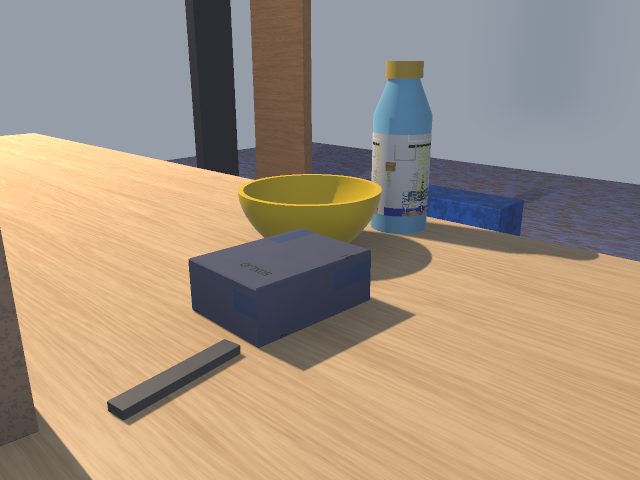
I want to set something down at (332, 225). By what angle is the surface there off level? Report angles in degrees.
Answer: 66
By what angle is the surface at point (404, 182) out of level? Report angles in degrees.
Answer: 90
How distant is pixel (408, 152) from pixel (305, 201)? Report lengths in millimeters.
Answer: 97
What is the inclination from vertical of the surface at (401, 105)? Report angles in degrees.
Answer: 22
